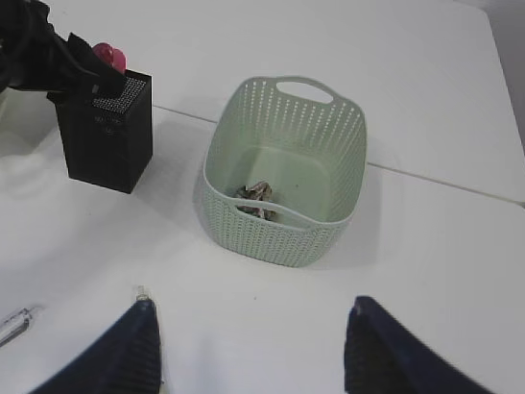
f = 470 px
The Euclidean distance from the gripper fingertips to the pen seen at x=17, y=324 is 0.347 m.
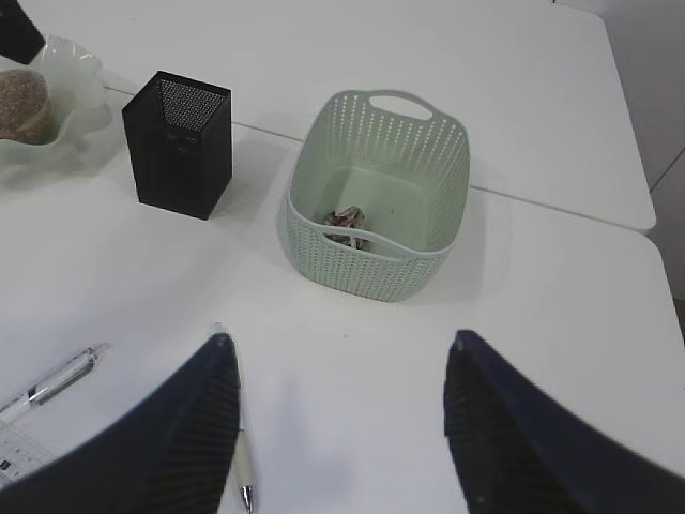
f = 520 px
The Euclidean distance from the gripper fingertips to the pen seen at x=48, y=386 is 0.348 m.
